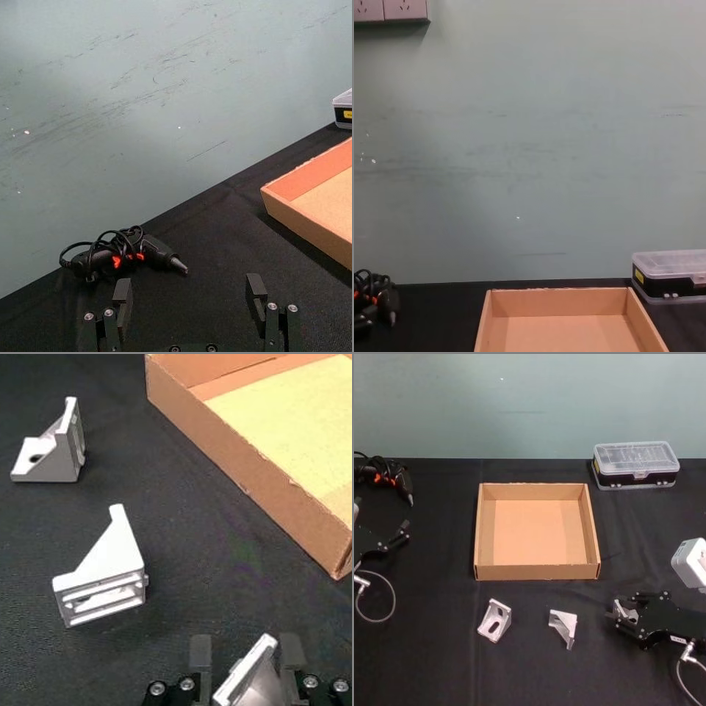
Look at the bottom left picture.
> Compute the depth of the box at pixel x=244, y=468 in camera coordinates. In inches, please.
10.3
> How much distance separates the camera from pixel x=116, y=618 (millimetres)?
219
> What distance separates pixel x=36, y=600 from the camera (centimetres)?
22.4
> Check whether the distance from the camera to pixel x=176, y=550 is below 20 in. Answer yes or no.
Yes.
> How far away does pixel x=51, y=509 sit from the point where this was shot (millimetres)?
261
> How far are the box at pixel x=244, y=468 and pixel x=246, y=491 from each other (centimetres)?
1.6
